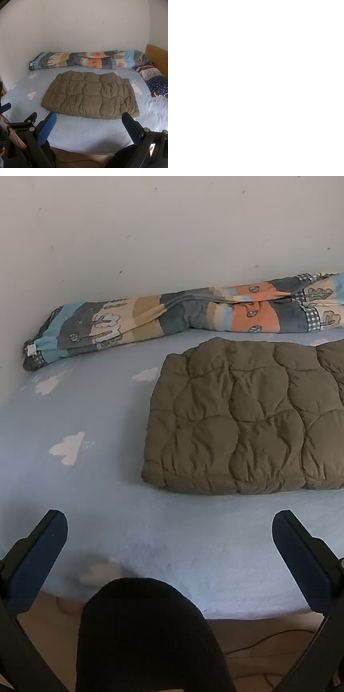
What's the distance to the bed seen at 90,130 from the camera position in cm? Tell me briefly.
Maybe 33.6cm.
What's the 3D distance point 87,65 to the bed seen at 90,130 in cm? Tell me briefly.
The distance is about 75.4cm.
Of point 60,57 and point 134,79, which one is farther from the camera? Tell me briefly.
Point 60,57.
